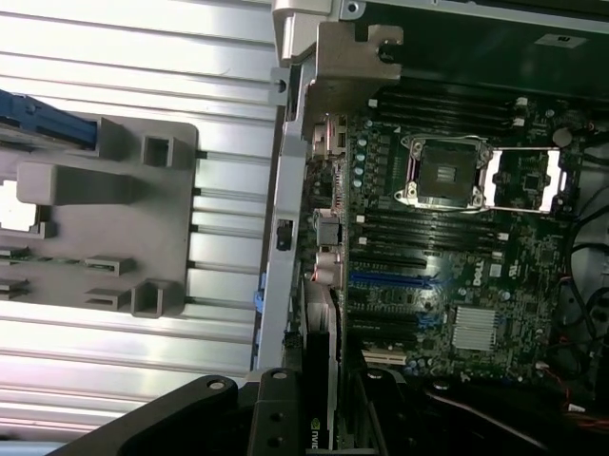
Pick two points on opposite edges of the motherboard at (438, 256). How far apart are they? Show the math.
Real size ≈ 29.6 cm
Opposite edges: (425, 375), (457, 94)
Size in the image = √((457 - 425)² + (375 - 94)²) = 283 px
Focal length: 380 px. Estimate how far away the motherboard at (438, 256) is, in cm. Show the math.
Distance = focal length × real size / size in the image = 380 × 29.6 / 283 = 39.7 cm
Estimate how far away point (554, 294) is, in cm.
39.9
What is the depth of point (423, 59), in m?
0.332
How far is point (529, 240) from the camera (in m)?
0.393
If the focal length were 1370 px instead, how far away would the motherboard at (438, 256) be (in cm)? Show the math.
Distance = focal length × real size / size in the image = 1370 × 29.6 / 283 = 143.3 cm
